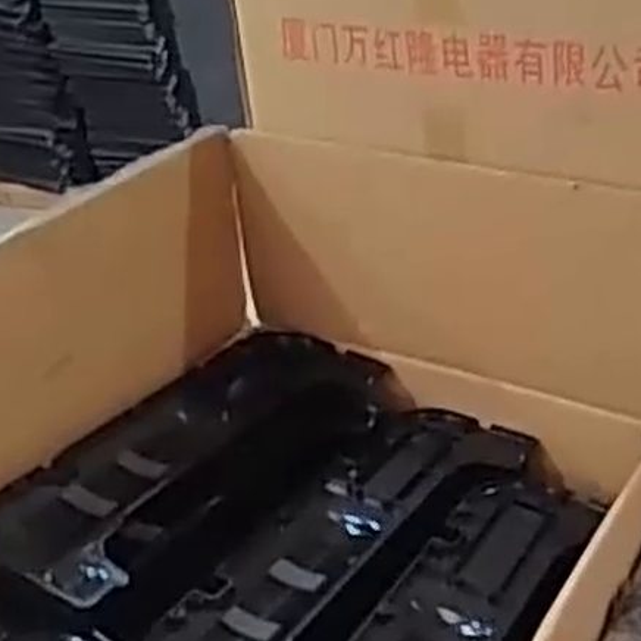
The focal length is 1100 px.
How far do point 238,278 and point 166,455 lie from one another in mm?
269

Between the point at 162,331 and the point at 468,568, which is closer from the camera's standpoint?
the point at 468,568

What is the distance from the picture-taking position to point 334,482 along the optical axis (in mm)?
1196

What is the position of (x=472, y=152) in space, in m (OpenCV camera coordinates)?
(0.153, -0.169, 1.085)

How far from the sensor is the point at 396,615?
1019 millimetres

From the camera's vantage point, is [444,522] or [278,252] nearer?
[444,522]

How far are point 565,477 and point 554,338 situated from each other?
159 millimetres

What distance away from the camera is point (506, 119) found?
1.046m

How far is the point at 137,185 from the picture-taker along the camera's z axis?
1119mm

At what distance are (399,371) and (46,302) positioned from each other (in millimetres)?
424

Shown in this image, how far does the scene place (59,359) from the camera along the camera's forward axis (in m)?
1.092

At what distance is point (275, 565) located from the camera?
106.9 cm

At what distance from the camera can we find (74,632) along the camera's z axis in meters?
0.938

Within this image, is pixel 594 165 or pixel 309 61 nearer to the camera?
pixel 594 165

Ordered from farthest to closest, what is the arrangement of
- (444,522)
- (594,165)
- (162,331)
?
(162,331)
(444,522)
(594,165)

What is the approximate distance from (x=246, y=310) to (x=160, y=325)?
0.502 feet

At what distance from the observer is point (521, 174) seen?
1062 millimetres

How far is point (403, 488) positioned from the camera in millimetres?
1149

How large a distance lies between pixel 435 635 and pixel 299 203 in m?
0.504

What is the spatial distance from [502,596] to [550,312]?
11.36 inches

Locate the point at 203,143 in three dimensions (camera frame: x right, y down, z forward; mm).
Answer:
(-128, -196, 1213)

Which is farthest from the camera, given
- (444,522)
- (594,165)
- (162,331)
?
(162,331)

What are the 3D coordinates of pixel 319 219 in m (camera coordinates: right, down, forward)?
(0.000, -0.116, 1.253)
